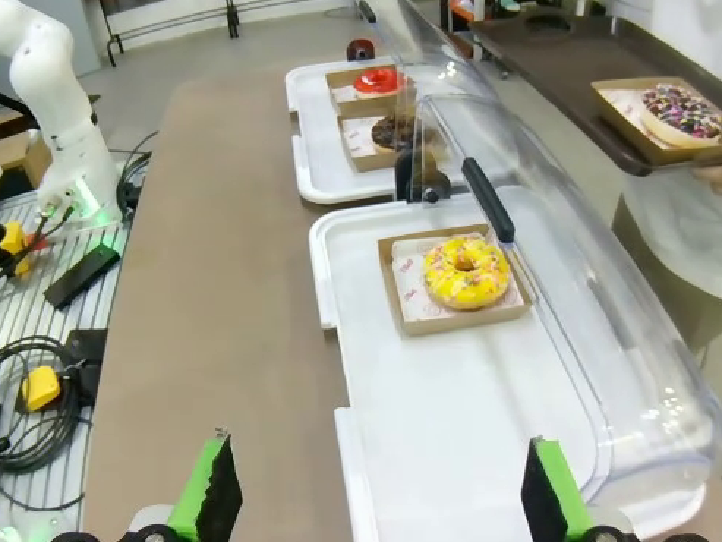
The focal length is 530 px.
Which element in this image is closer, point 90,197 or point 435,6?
point 90,197

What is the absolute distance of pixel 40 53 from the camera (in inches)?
28.97

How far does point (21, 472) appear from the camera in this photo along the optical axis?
1.952 ft

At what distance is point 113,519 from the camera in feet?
1.357

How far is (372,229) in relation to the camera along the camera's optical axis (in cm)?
64.7

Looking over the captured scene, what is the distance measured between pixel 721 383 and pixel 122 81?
3801 mm

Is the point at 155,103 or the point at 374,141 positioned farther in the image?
the point at 155,103

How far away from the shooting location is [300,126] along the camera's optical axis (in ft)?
2.716

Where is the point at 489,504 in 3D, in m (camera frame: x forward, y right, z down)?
(0.403, 0.108, 0.192)

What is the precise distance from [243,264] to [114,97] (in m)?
3.086

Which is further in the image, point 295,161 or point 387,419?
point 295,161

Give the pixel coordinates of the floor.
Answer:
(213, 44)

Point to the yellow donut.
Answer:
[469,271]

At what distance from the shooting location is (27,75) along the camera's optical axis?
0.730 meters

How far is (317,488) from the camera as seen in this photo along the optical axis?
432 millimetres

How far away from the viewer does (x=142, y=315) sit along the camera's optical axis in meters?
0.592

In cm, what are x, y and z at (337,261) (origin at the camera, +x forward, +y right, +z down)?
(61.9, -2.7, -1.1)

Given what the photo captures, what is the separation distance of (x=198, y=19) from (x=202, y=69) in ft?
2.929

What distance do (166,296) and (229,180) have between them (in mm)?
235
